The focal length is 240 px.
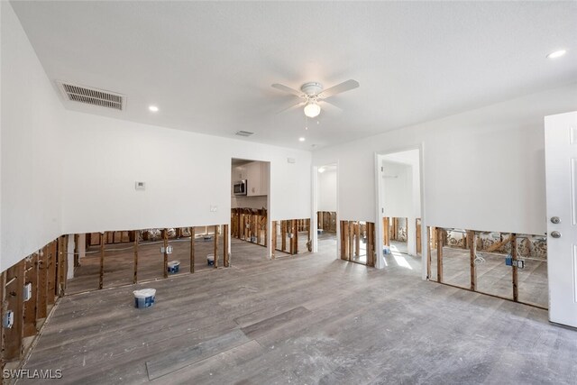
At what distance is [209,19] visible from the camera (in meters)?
1.74

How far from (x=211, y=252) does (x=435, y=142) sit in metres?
5.39

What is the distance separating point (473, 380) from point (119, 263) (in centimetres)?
586

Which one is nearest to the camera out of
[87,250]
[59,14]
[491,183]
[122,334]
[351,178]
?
[59,14]

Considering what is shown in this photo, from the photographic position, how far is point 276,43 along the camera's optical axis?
198cm

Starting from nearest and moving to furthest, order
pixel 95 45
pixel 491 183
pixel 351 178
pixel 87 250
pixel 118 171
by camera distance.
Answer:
pixel 95 45, pixel 491 183, pixel 118 171, pixel 351 178, pixel 87 250

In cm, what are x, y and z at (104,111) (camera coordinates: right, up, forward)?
(-274, 121, 352)

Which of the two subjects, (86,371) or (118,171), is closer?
(86,371)

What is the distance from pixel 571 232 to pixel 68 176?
638cm

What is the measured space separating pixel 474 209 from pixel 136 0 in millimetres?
4399

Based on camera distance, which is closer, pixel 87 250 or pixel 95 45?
pixel 95 45

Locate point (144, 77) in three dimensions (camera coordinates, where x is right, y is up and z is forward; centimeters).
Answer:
(-155, 124, 255)

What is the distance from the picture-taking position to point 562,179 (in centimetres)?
256

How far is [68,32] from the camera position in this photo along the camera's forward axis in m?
1.87

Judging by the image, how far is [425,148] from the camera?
396 cm

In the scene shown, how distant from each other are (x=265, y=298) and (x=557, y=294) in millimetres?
3320

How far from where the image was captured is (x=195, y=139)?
4.59 meters

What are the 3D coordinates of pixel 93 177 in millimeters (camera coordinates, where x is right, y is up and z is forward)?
(-3037, 238, 3678)

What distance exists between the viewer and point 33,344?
2.20 m

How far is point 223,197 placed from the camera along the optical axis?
16.1 ft

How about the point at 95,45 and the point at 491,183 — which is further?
the point at 491,183

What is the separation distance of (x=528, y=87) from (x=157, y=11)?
12.7 feet

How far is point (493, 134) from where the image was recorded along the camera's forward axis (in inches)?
127
